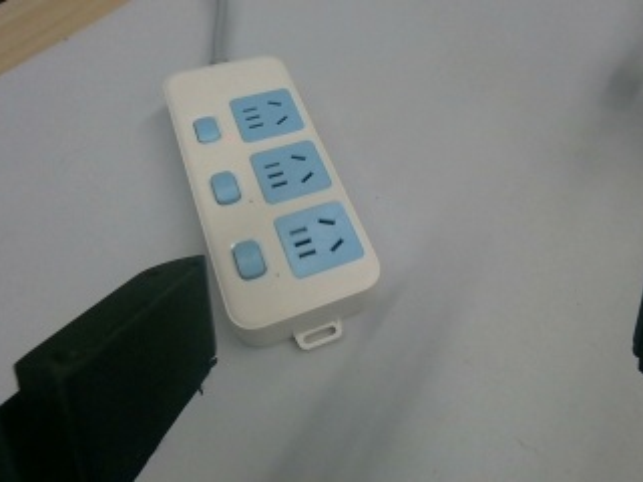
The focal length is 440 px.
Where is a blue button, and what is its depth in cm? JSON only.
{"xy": [246, 250], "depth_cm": 19.8}
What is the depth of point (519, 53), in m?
0.34
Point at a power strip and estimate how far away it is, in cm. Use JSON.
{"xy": [294, 258], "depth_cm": 20.0}
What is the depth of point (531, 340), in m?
0.23
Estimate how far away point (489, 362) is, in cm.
21.7
